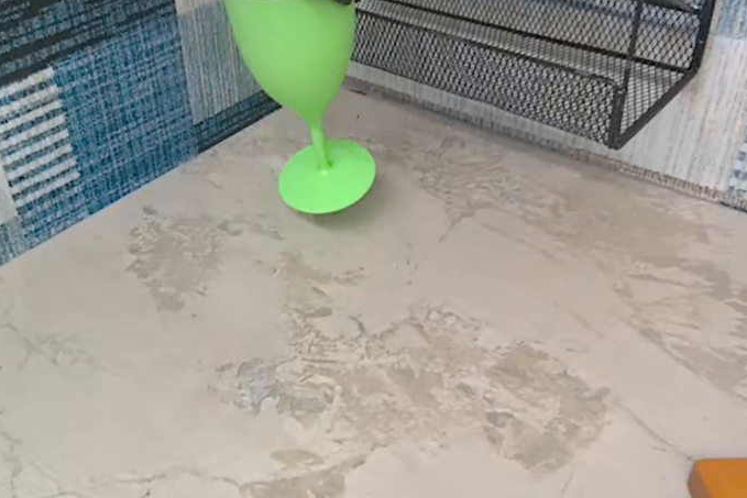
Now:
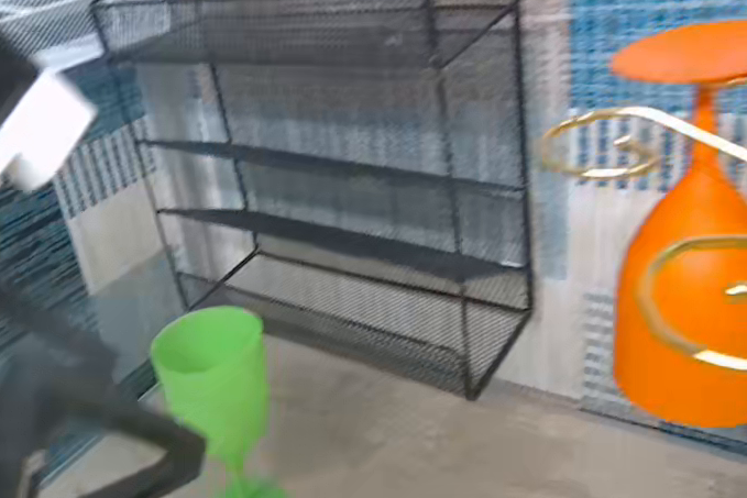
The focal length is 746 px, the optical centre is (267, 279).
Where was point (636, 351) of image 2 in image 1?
out of view
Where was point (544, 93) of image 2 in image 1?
out of view
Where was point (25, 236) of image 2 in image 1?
out of view
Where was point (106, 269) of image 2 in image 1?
out of view
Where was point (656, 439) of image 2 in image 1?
out of view
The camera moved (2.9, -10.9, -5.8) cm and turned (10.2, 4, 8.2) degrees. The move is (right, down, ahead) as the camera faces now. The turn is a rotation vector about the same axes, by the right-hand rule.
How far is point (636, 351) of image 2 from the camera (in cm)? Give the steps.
In image 1: out of view, so can't triangulate
Depth by eye ≈ 38.3 cm
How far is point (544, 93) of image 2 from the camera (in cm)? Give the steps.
In image 1: out of view, so can't triangulate
Depth by eye ≈ 58.9 cm
